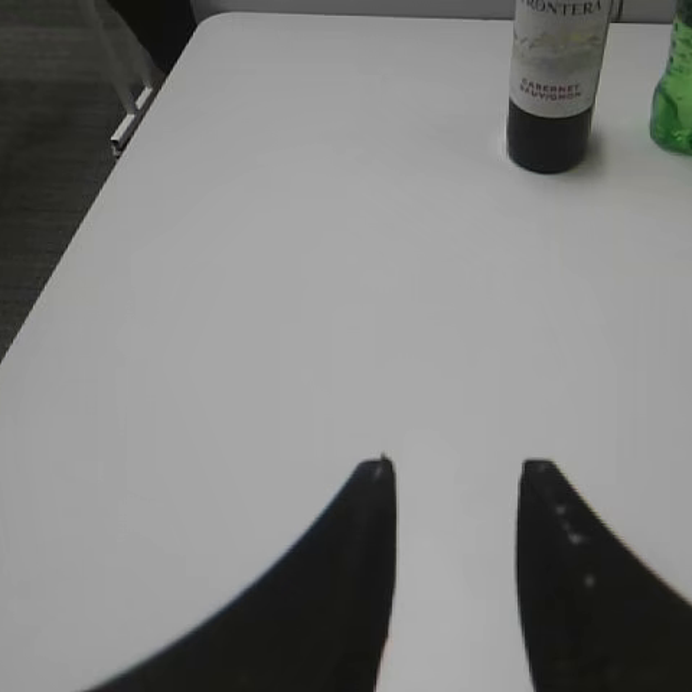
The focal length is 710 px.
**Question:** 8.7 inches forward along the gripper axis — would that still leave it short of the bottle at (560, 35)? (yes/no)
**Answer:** Yes.

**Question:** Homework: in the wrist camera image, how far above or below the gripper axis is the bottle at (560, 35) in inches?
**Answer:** Up 3.4 inches.

